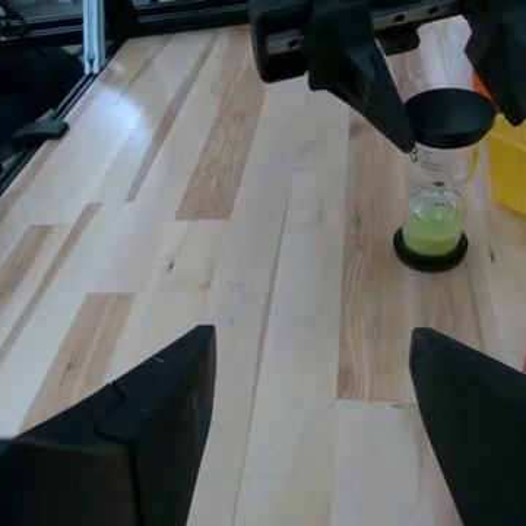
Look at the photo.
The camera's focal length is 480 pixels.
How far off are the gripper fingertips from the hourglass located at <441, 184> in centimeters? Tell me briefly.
My estimate: 18.3 cm.
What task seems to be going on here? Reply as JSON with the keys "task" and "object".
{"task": "a robot gripper is reaching for or handling an object on a table", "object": "hourglass with green sand"}
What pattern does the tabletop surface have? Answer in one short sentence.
It has a wood-grain pattern of light and darker brown planks.
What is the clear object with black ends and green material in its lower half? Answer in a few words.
An hourglass or sand timer
